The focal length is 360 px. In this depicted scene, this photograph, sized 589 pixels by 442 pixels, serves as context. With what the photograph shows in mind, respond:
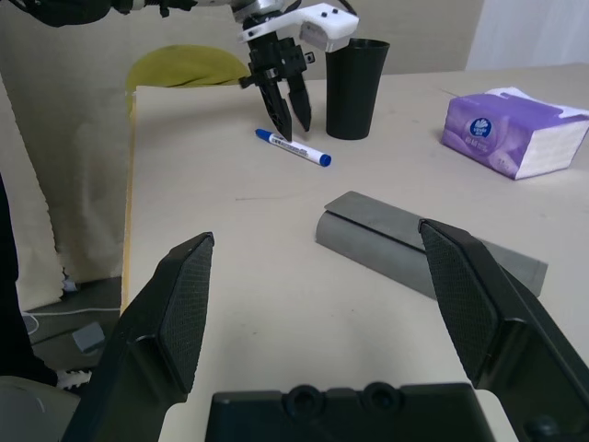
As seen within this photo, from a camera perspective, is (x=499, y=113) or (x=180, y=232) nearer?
(x=180, y=232)

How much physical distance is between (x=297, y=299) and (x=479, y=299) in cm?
17.8

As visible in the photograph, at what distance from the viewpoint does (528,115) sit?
1.288 feet

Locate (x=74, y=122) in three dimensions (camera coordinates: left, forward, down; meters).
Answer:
(0.602, 0.998, -0.275)

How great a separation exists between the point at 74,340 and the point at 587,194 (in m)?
1.290

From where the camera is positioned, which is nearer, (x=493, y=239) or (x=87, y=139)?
(x=493, y=239)

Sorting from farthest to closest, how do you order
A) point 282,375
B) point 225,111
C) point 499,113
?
point 225,111 → point 499,113 → point 282,375

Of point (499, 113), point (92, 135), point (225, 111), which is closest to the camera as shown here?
point (499, 113)

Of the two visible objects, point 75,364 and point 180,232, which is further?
point 75,364

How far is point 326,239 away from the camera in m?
0.298

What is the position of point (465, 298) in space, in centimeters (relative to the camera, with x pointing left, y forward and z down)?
(-4.6, 9.5, 2.1)

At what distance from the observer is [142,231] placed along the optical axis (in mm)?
317

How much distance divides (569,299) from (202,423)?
26.2cm

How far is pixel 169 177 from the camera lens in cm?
40.0

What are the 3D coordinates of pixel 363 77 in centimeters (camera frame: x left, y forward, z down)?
(-9.2, 44.9, -17.8)

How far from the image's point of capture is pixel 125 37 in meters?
0.926

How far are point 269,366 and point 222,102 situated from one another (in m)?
0.510

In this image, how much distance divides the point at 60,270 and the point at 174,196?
1052mm

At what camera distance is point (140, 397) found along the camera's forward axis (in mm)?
79

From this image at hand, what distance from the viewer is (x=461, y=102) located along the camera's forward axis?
1.463 feet

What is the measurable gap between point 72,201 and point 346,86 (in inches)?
39.58

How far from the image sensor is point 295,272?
0.919 feet

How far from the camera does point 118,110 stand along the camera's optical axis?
3.351 ft
